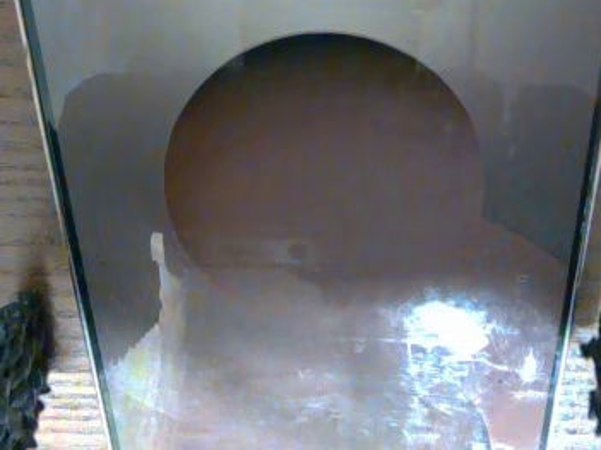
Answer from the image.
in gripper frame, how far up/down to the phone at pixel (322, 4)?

5.6 cm up

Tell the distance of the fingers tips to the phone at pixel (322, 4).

5.6 cm

